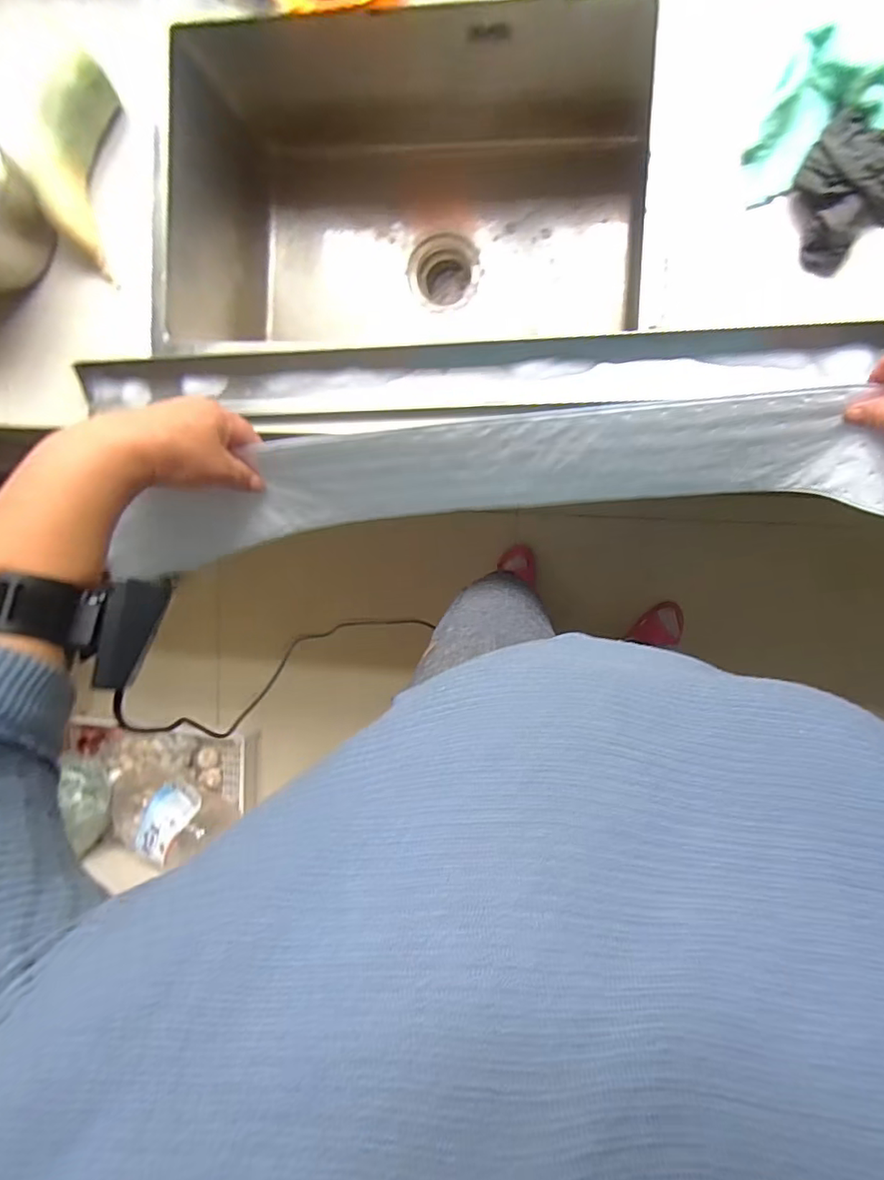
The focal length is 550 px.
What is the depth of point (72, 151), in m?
0.603
